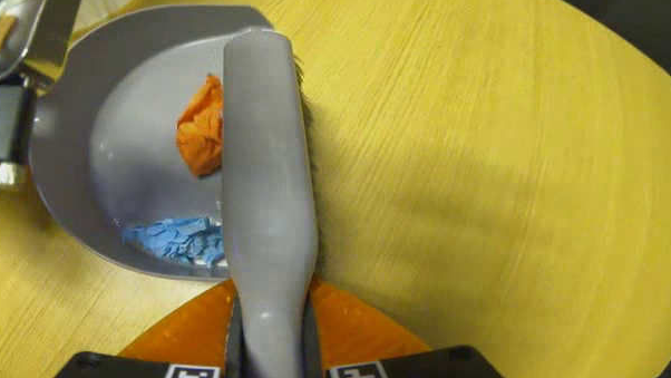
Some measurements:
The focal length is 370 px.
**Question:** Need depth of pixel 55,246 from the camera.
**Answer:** 0.214 m

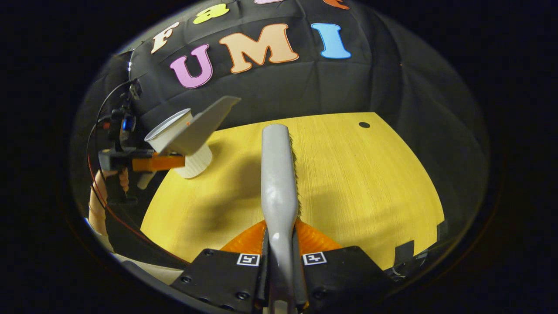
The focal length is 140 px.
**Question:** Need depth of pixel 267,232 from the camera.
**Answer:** 0.105 m

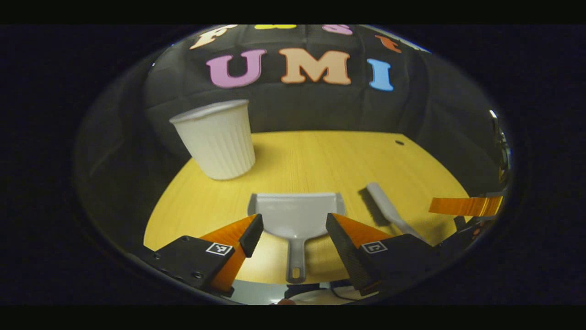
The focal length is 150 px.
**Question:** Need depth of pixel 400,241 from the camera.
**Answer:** 0.064 m

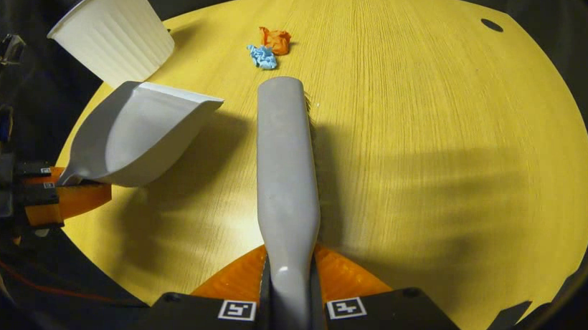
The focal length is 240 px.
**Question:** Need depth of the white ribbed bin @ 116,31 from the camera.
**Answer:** 0.258 m

